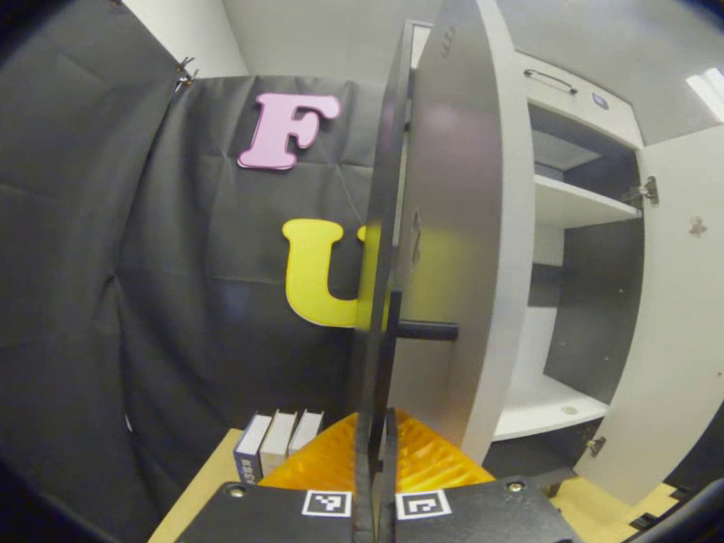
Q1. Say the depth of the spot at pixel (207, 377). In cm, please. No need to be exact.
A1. 78 centimetres, roughly.

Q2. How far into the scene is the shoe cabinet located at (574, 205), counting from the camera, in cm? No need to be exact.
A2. Maybe 46 centimetres.

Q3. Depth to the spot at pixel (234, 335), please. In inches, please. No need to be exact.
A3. Roughly 32 inches.

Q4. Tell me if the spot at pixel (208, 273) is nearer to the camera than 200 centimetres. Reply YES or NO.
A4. YES

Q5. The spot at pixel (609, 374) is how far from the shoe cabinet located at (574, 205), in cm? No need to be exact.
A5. roughly 46 centimetres

